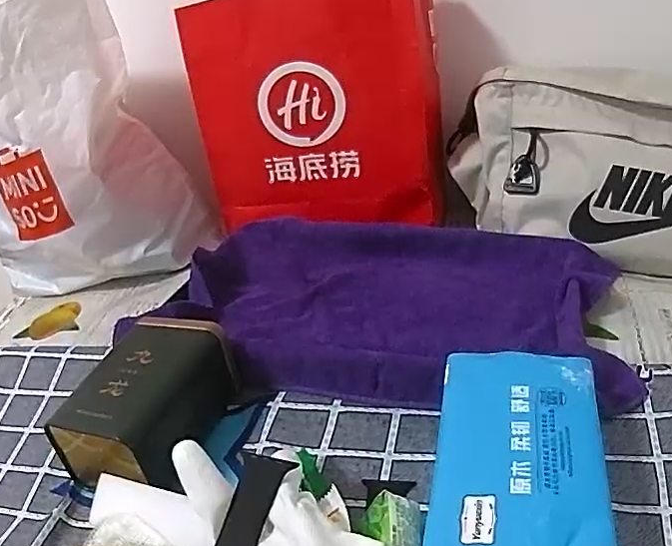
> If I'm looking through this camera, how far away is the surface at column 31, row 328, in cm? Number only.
60.0
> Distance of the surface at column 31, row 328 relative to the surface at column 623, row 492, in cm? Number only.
57.6
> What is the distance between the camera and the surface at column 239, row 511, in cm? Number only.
27.2
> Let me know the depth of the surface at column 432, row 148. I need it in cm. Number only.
59.6
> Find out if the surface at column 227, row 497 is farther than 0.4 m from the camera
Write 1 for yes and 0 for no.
0
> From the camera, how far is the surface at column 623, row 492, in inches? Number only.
12.2
